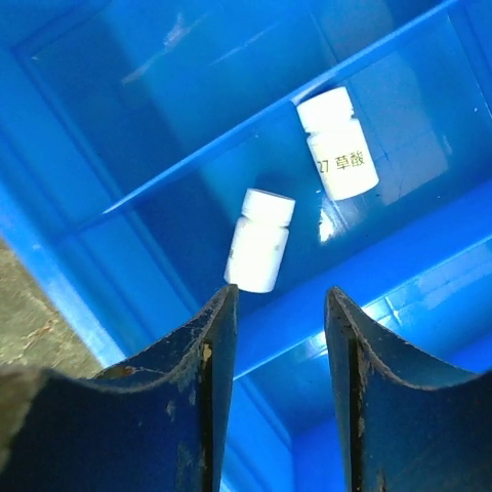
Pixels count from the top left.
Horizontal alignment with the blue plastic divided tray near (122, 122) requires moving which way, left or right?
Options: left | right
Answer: left
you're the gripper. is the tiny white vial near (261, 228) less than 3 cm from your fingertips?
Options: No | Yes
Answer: No
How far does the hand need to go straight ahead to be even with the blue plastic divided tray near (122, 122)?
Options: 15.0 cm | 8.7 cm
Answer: 8.7 cm
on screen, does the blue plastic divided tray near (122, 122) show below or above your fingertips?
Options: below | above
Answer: above
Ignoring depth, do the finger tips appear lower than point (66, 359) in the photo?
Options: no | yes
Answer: no
